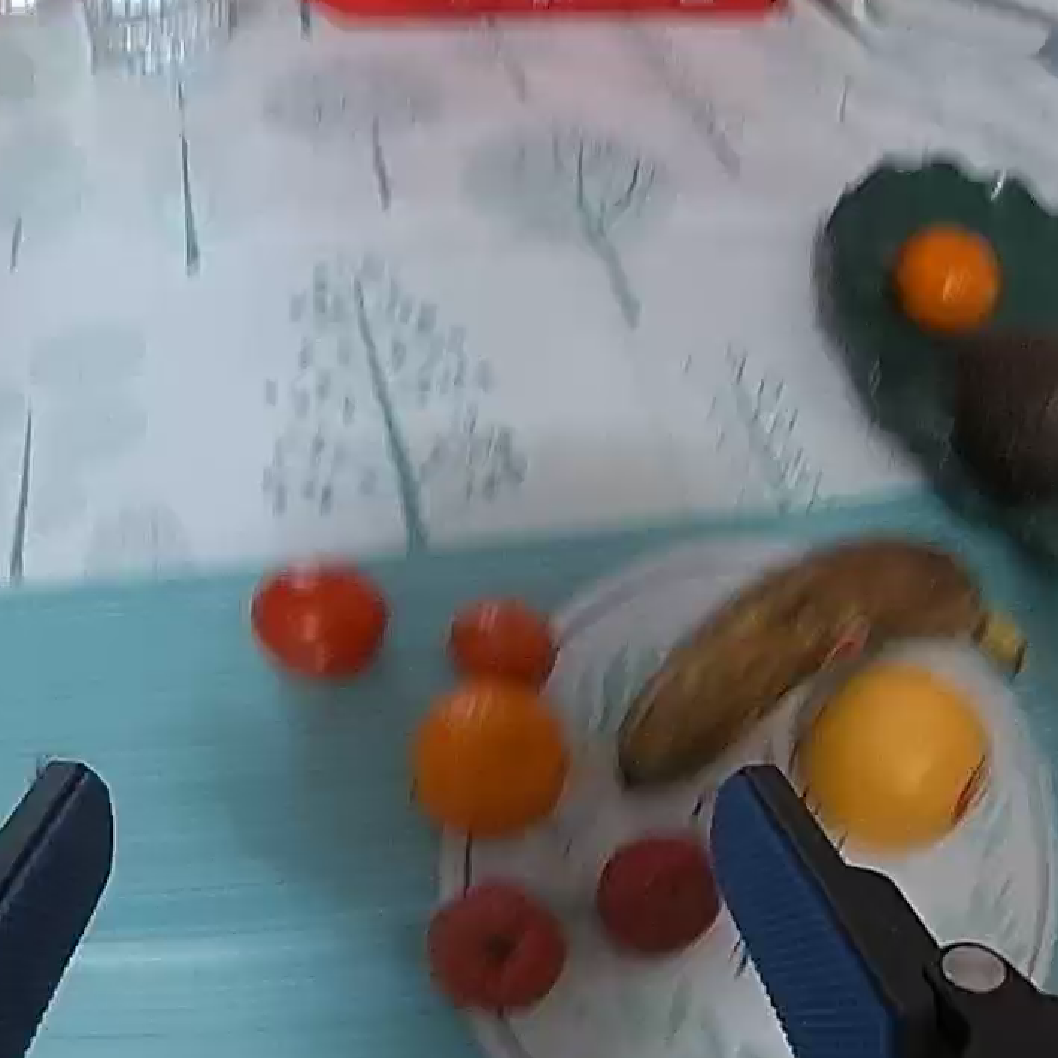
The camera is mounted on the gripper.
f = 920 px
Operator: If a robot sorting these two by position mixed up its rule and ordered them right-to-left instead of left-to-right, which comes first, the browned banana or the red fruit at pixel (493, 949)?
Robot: The browned banana
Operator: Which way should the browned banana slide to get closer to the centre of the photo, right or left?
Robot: Left
